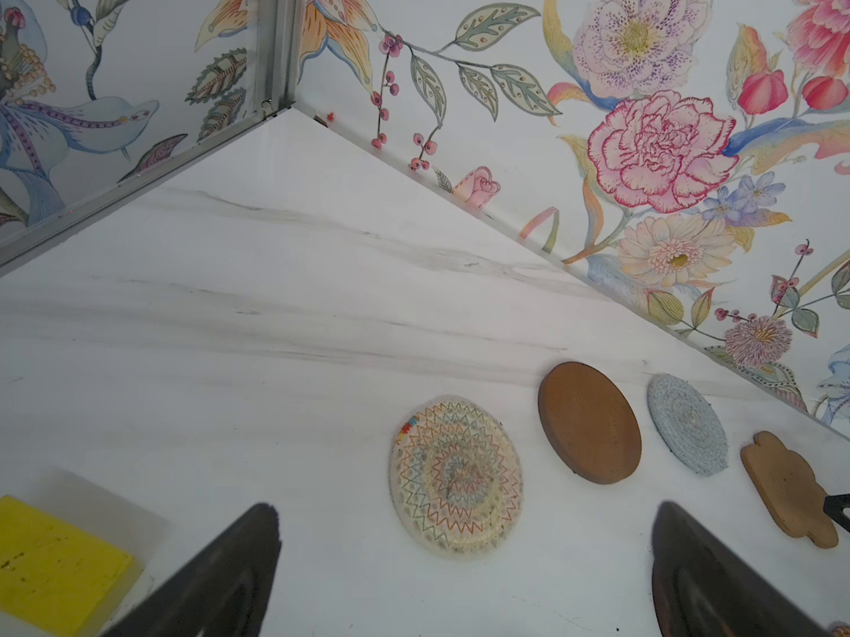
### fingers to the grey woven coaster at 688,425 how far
408mm.

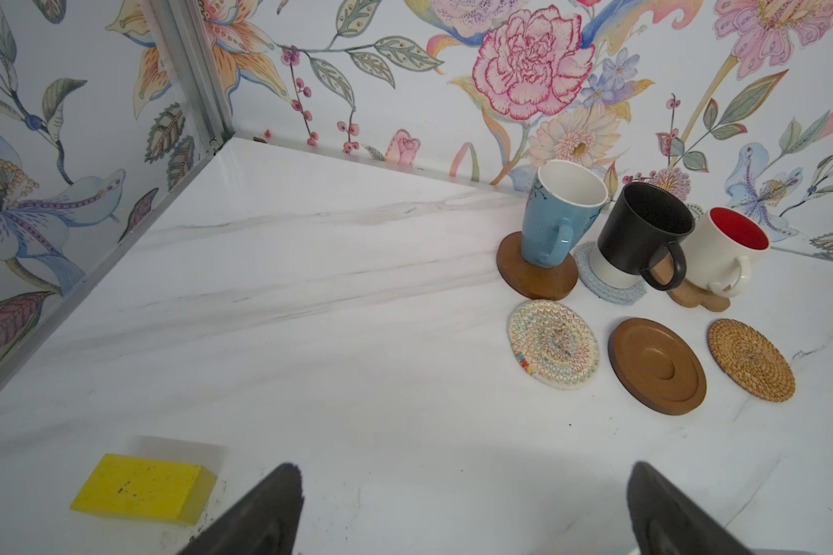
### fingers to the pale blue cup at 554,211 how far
307mm.

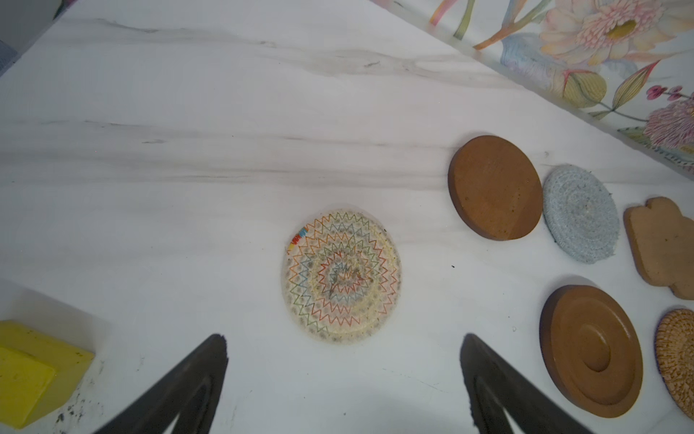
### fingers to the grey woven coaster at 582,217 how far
326mm.

